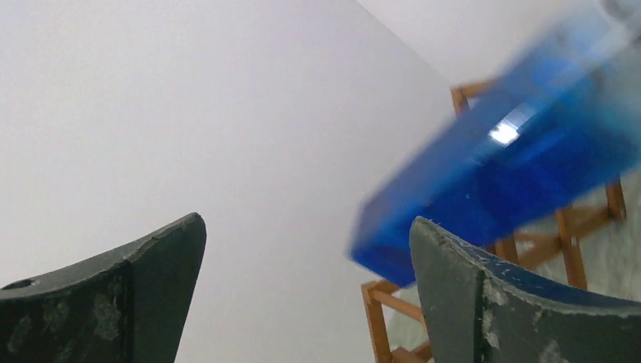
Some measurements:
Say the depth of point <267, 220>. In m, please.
It's 0.648 m away.
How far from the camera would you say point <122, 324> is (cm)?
About 8.8 cm from the camera.
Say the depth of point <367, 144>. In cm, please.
Somewhere near 76.0 cm.
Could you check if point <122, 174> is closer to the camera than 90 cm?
Yes.
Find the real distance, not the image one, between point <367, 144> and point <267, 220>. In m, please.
Roughly 0.271 m in a straight line.
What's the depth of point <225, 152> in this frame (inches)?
Estimated at 24.9 in.
